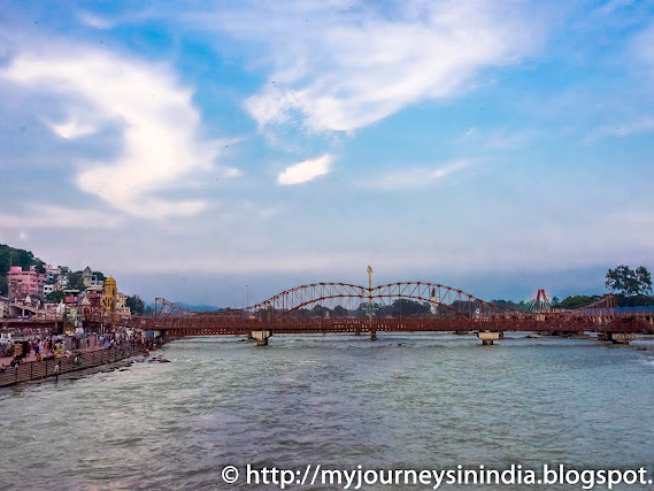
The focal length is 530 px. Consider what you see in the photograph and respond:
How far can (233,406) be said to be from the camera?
34.7 meters

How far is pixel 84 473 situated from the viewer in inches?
764

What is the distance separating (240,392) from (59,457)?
20398mm

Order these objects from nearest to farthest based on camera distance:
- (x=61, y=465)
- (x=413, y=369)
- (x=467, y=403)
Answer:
(x=61, y=465) < (x=467, y=403) < (x=413, y=369)

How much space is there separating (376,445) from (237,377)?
30675 mm

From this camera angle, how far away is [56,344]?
189 ft

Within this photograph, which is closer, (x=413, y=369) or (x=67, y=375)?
(x=67, y=375)

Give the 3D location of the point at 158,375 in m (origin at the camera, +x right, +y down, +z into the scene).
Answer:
(-16.68, 12.85, 52.38)

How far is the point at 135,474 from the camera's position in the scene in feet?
63.5

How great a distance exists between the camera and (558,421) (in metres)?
29.4

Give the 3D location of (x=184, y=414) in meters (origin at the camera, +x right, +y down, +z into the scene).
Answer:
(-8.45, 10.03, 31.48)

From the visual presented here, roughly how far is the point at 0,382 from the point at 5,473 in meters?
21.1

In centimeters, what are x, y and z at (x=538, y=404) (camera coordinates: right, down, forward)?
(1391, 1046, 3535)

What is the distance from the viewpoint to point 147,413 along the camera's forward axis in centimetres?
3159

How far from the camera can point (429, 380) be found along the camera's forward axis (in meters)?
49.7

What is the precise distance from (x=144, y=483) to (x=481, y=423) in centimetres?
1804

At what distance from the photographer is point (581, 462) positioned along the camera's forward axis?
69.5 ft

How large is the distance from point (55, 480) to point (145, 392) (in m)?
21.8

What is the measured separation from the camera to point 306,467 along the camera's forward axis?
2066 cm

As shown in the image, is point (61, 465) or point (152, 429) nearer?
point (61, 465)

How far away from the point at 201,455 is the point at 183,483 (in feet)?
12.1

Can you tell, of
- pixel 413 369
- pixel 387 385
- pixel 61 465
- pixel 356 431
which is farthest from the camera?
pixel 413 369

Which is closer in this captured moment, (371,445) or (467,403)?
(371,445)
